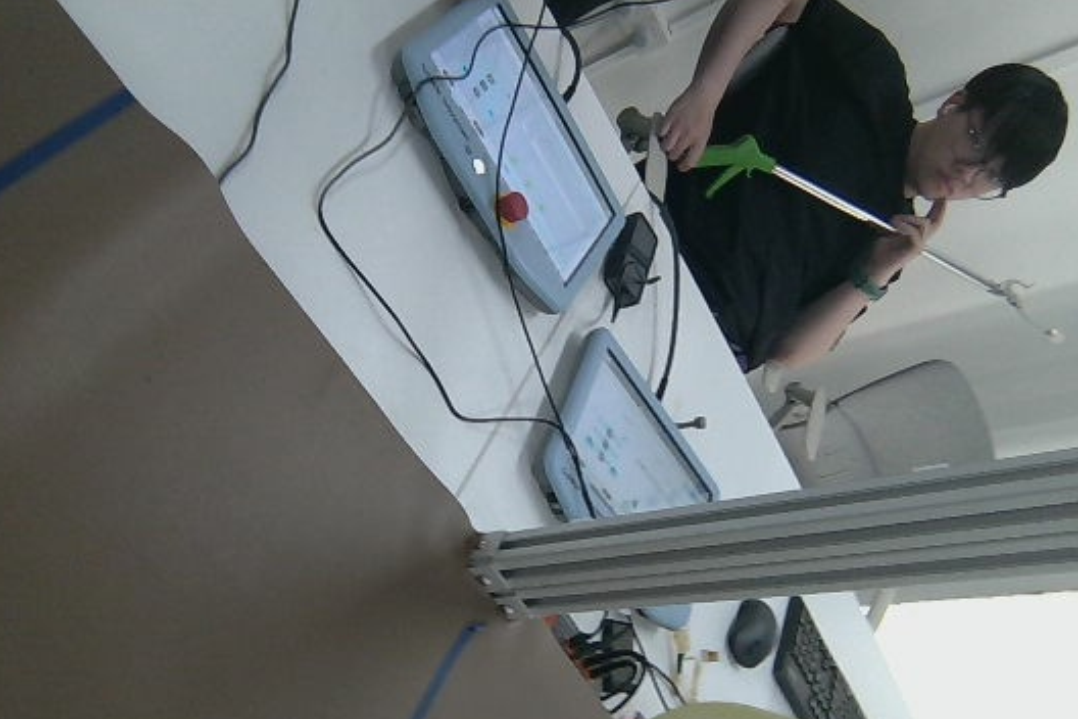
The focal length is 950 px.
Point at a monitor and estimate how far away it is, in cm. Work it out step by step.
Position in the image: (556, 209)
Opposite edges: (438, 19), (584, 283)
Apparent size = sqrt((584 - 438)^2 + (283 - 19)^2) = 302 px
True size: about 29.2 cm
Distance = focal length * true size / apparent size = 950 * 29.2 / 302 = 91.9 cm
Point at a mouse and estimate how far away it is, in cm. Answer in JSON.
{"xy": [752, 638], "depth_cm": 120.2}
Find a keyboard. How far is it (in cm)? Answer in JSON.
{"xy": [809, 679], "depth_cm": 135.1}
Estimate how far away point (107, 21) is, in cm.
63.7
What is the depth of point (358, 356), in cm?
76.8
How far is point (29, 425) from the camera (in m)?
0.445
